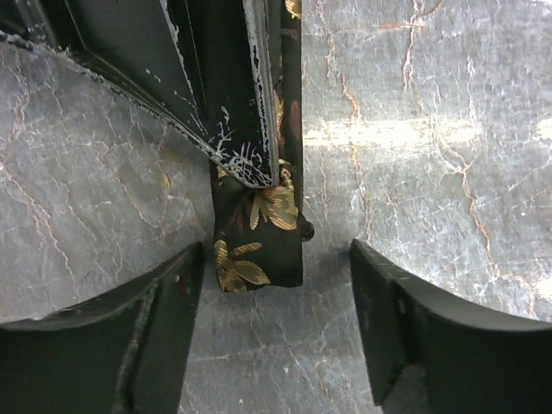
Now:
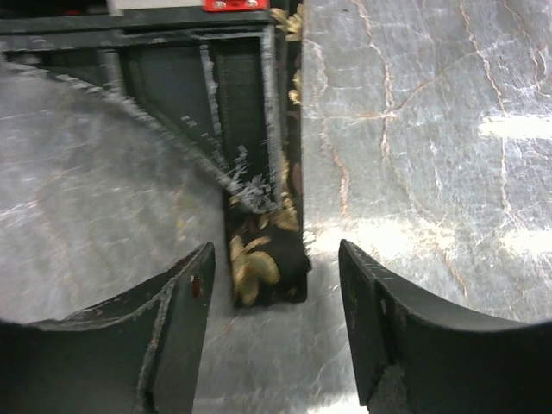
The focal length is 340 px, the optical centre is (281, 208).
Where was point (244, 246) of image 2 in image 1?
moved
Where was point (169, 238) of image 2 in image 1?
[156, 198]
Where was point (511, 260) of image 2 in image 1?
[548, 208]
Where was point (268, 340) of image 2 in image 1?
[270, 300]
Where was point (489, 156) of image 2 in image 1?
[544, 75]
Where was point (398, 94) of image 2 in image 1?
out of view
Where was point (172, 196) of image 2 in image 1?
[152, 148]
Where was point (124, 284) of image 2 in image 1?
[115, 249]
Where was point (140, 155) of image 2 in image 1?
[108, 100]
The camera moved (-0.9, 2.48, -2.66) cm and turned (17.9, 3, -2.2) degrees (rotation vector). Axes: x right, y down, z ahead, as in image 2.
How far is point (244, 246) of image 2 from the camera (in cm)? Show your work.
Same point in image 1: it moved, so can't triangulate
Estimated depth ≈ 15.1 cm
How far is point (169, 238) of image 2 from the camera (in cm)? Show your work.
Same point in image 1: (156, 198)
Lens distortion: small
With the camera's turn undone = (156, 198) rotated by (-17.9, -3, 2.2) degrees = (128, 302)
Parallax in y = 302 − 238 = 64 px
Pixels from centre = 302 − 208 = 94 px
Depth = (focal length × move down − pixels from centre × move ahead) ÷ parallax = (340 × 2.48 − 94 × (-2.66)) ÷ 64 = (843.2 − (-250.04)) ÷ 64 = 1093.24 ÷ 64 = 17.1 cm
